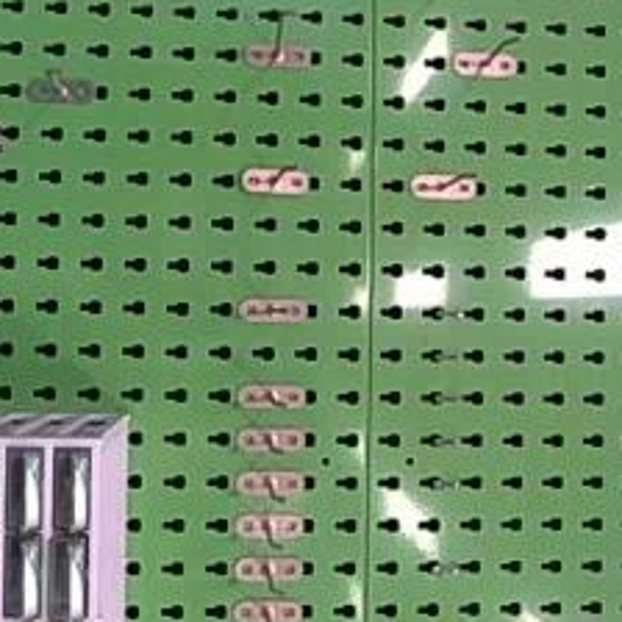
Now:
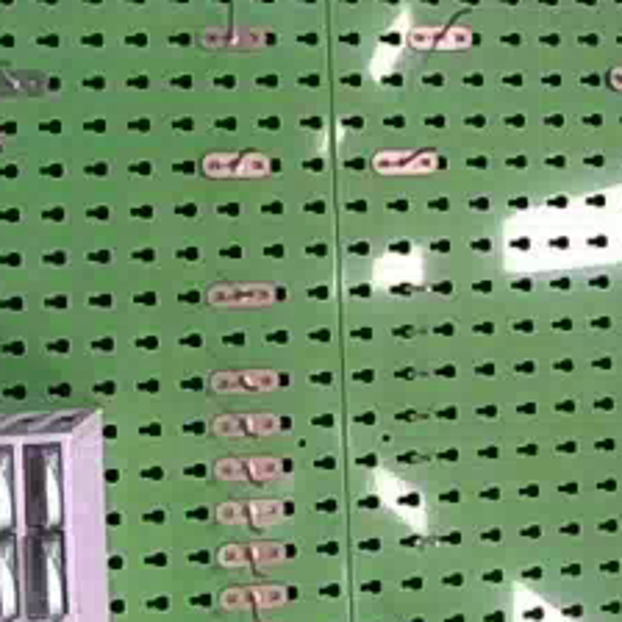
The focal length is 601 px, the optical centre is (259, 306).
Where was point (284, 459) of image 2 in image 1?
[307, 476]
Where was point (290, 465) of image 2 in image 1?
[312, 482]
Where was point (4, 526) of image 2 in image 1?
[30, 526]
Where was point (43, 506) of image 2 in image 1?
[69, 510]
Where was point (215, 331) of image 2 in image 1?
[245, 345]
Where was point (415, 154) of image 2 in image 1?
[454, 179]
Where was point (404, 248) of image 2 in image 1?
[437, 272]
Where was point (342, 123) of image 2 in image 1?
[383, 145]
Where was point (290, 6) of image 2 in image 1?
[337, 27]
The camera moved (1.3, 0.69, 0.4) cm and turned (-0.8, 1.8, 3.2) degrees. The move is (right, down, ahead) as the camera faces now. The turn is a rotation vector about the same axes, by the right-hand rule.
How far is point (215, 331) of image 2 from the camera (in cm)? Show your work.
Same point in image 1: (245, 345)
Lens distortion: small
Corrected for the turn = (245, 345) rotated by (0.8, -1.8, -3.2) degrees = (228, 338)
Parallax in x = 228 − 215 = 13 px
Pixels from centre = 228 − 259 = -31 px
Depth = (focal length × move right − pixels from centre × move ahead) / parallax = (601 × 1.3 − (-31) × 0.4) / 13 = (781.3 − (-12.4)) / 13 = 793.7 / 13 = 61.1 cm
